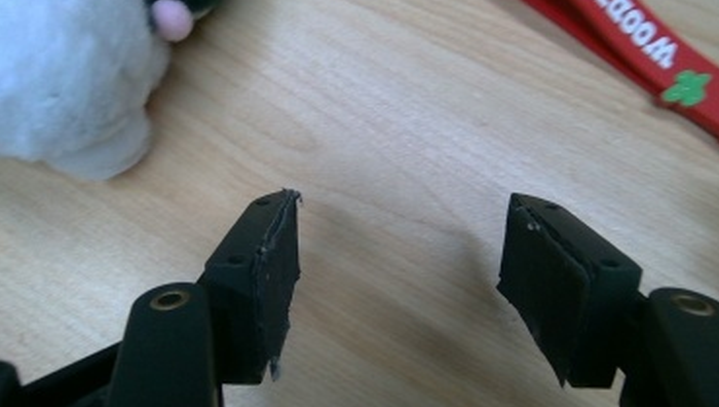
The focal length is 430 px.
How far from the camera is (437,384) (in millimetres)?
106

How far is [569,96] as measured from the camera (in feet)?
0.41

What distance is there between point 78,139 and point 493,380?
0.11 metres

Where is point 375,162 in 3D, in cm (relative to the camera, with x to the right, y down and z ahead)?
(0.4, -1.2, 12.1)

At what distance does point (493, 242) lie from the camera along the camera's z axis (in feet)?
0.38

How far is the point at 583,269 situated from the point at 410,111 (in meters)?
0.07

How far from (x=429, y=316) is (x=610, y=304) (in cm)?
4.9

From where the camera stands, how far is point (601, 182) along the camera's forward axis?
0.392 ft

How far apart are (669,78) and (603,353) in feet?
0.31

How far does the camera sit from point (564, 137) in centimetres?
12.3

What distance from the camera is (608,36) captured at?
0.400ft

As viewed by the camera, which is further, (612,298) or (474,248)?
(474,248)

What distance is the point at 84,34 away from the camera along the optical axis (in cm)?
8.4

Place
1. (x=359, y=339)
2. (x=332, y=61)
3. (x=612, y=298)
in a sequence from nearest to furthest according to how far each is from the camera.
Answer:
1. (x=612, y=298)
2. (x=359, y=339)
3. (x=332, y=61)

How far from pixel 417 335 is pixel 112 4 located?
0.10 metres

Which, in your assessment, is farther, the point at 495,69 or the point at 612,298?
the point at 495,69

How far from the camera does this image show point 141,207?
117 millimetres

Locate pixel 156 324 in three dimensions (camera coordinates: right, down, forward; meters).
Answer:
(-0.029, 0.017, 0.060)

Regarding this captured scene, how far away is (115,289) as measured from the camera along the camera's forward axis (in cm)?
11.2

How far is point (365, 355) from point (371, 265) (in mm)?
23

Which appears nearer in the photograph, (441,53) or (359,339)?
(359,339)

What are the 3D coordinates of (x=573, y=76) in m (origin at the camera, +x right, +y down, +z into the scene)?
(0.065, -0.039, 0.128)

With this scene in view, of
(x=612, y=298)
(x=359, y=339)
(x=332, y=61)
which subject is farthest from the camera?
(x=332, y=61)
